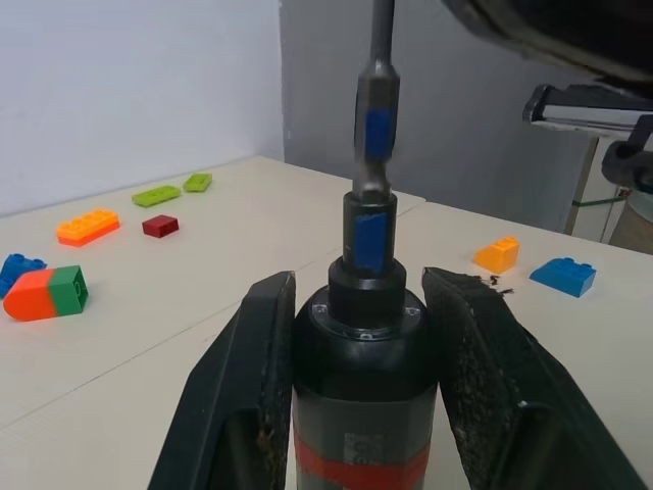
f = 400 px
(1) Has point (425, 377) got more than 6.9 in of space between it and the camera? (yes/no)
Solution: No
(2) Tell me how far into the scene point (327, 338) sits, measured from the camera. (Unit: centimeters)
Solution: Approx. 8.0 cm
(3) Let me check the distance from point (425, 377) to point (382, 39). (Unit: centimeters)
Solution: Approx. 6.4 cm
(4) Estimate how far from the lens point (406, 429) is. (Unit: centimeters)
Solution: Approx. 8.1 cm
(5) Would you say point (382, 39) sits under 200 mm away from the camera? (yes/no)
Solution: Yes
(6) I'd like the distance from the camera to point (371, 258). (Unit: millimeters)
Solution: Approx. 78 mm
